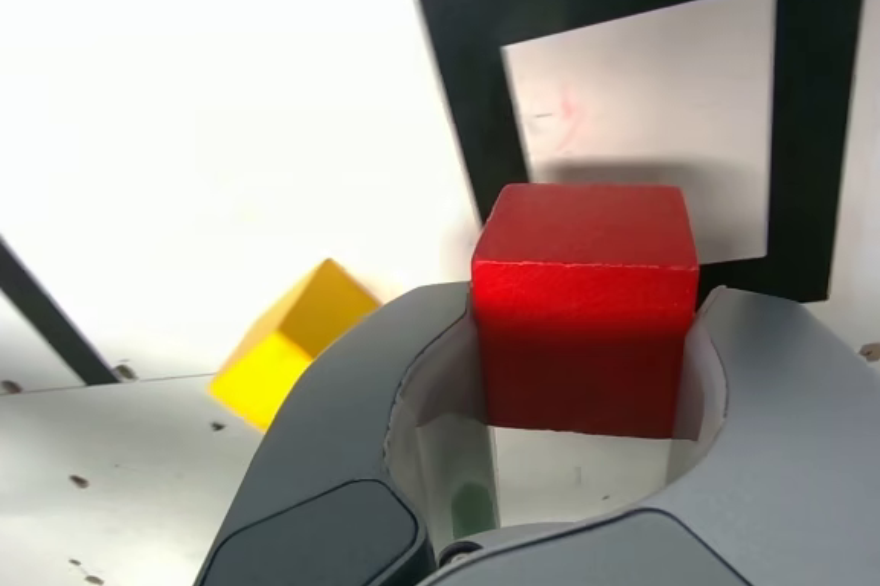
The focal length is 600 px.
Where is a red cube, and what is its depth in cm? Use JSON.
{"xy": [586, 301], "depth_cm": 10.4}
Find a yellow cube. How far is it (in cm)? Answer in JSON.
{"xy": [287, 351], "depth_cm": 16.4}
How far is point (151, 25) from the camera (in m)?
0.15
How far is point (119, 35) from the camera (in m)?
0.16
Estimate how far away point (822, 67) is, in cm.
13.8
